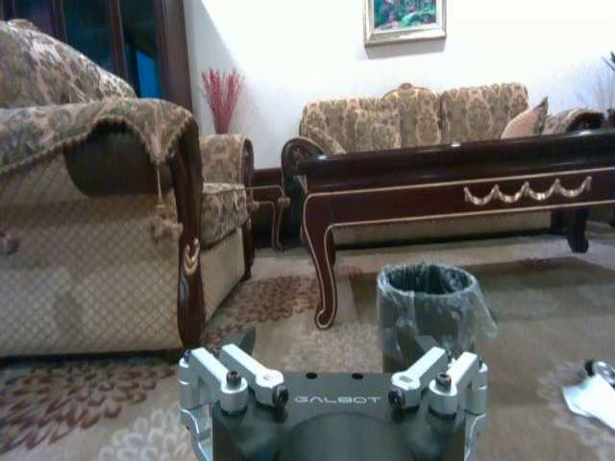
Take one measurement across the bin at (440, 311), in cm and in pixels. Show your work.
True size ≈ 23.5 cm
Opposite edges: (379, 320), (487, 305)
Apparent size = sqrt((487 - 379)^2 + (320 - 305)^2) = 109 px
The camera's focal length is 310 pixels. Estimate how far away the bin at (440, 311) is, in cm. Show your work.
Depth = focal length * true size / apparent size = 310 * 23.5 / 109 = 66.8 cm
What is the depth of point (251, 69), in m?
3.103
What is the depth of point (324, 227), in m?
1.181
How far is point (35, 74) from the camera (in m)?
1.171
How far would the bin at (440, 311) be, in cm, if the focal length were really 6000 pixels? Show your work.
Depth = focal length * true size / apparent size = 6000 * 23.5 / 109 = 1293.6 cm
